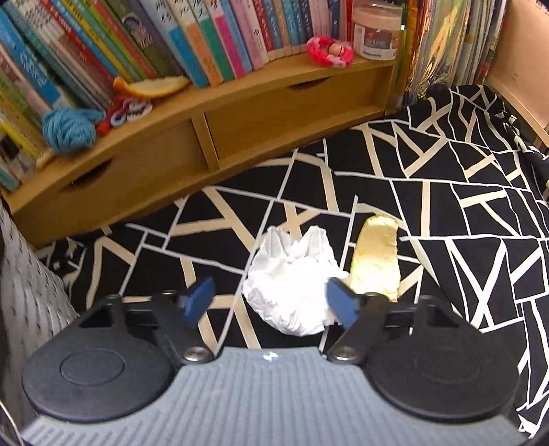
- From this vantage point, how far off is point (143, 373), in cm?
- About 4 centimeters.
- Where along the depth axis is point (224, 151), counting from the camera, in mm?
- It's roughly 249 millimeters from the lens.
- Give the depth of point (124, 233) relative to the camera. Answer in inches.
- That's 9 inches.
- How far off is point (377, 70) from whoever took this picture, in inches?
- Somewhere near 10 inches.
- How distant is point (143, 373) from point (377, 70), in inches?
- My estimate is 13 inches.
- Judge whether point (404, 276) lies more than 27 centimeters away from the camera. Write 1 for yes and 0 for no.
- 0
